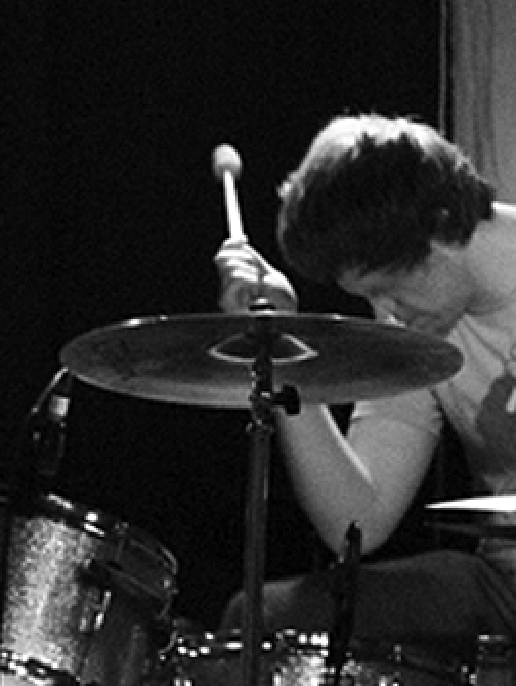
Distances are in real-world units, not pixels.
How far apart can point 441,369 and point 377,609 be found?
47.4 inches

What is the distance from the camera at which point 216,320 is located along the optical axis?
6.27 m

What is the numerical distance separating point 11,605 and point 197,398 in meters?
0.42

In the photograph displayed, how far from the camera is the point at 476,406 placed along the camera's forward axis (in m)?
8.18

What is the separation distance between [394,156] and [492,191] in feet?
1.13

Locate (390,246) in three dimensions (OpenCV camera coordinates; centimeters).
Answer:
(22, -16, 758)

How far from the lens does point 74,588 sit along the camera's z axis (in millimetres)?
6842

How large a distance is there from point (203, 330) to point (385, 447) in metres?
2.00

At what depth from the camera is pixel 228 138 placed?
9220 mm

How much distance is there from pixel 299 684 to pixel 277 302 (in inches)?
26.0

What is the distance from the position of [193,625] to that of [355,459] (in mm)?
971

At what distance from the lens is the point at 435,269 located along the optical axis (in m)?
7.76

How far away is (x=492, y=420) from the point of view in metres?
8.12

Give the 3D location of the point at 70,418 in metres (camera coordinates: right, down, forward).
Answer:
(-0.36, 0.15, 8.83)

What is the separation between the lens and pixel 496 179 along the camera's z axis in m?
9.14

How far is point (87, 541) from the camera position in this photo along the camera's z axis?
6947mm

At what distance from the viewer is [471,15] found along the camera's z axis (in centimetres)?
931

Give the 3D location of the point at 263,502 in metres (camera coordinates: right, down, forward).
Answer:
(0.01, 0.23, 6.46)
